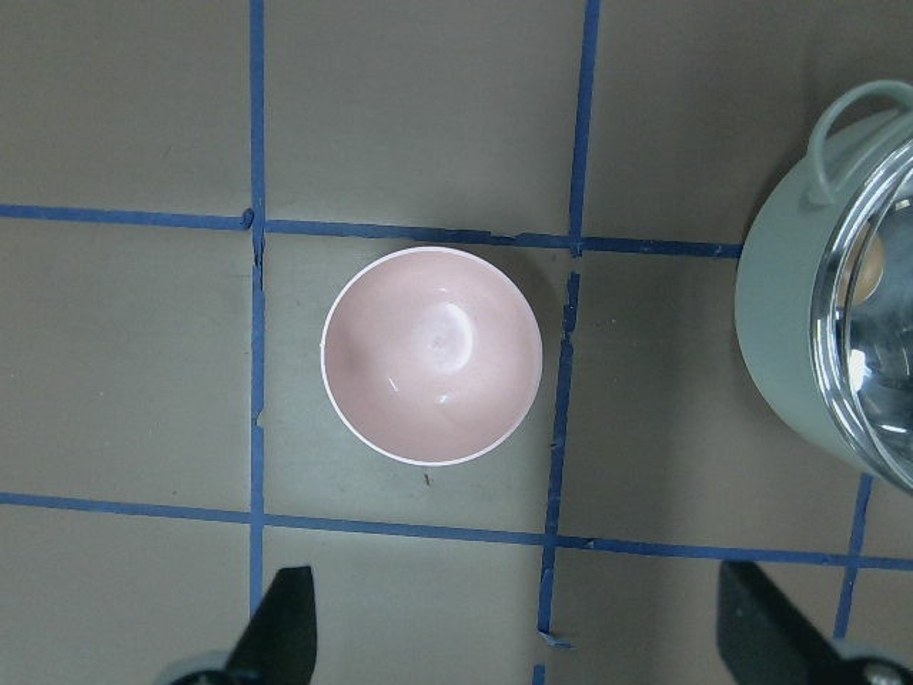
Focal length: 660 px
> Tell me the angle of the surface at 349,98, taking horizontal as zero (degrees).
about 0 deg
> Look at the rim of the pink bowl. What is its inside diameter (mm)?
about 140 mm
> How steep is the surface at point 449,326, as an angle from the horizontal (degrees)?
about 1 deg
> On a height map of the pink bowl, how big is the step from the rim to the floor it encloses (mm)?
about 62 mm
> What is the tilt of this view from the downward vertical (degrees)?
about 10 deg
